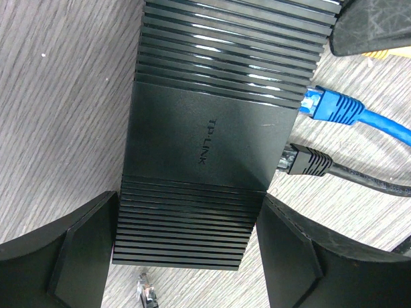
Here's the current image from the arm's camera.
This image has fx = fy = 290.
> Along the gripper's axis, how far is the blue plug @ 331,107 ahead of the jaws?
1.4 cm in the pointing direction.
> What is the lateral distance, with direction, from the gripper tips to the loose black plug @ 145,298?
Roughly 2.4 cm left for the loose black plug @ 145,298.
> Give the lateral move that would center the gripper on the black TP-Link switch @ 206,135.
From here, 1.0 cm right.
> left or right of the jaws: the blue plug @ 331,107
Going by the photo, right.
